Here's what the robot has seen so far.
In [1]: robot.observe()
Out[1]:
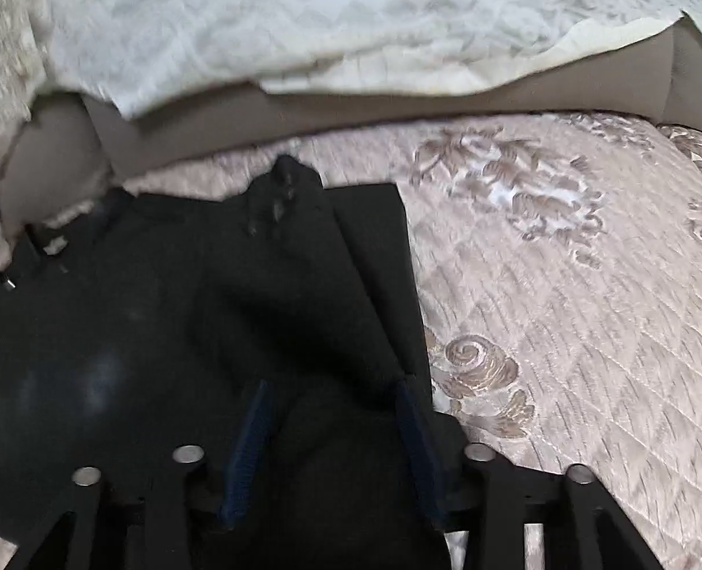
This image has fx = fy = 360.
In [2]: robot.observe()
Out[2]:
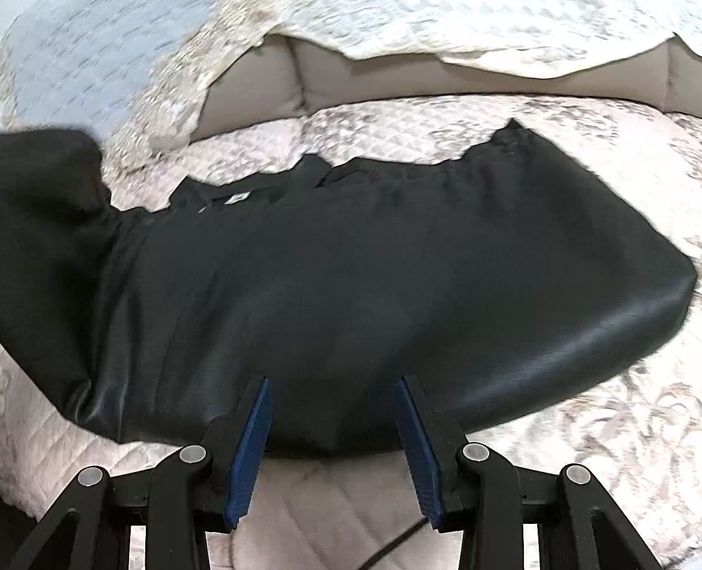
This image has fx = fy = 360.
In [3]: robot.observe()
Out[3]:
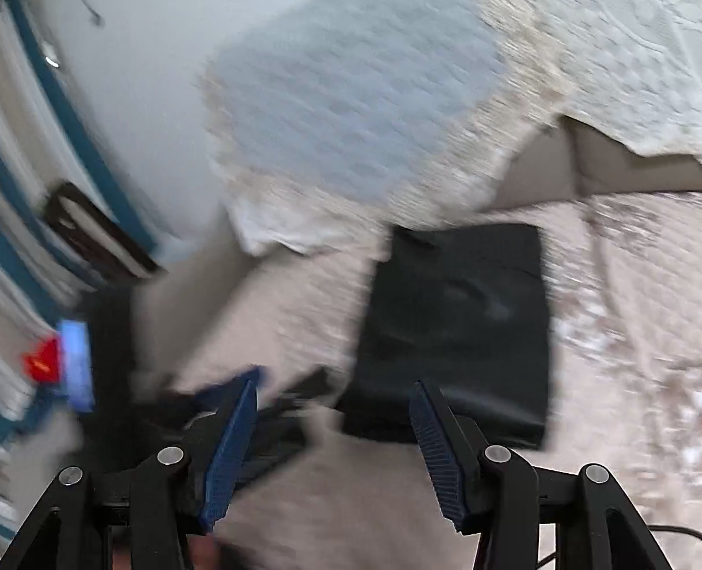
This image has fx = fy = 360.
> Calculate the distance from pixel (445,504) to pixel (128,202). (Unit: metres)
Looks like 1.50 m.
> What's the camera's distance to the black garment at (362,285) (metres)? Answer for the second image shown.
About 0.22 m from the camera.
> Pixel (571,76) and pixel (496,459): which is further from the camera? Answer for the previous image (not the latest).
That would be pixel (571,76).
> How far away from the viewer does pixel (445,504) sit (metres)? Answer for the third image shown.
Around 0.07 m.
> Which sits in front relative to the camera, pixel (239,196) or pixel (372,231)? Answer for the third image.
Pixel (372,231) is closer to the camera.
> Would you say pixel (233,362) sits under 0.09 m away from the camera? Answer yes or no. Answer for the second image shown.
No
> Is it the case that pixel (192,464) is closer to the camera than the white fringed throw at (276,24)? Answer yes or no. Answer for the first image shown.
Yes
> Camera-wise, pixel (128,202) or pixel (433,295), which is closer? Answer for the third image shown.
That would be pixel (433,295).
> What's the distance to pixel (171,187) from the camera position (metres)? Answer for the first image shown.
Looks like 0.31 m.
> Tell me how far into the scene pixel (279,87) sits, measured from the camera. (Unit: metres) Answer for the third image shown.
0.61 m, roughly.
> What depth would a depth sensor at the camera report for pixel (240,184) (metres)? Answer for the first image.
Its depth is about 0.29 m.
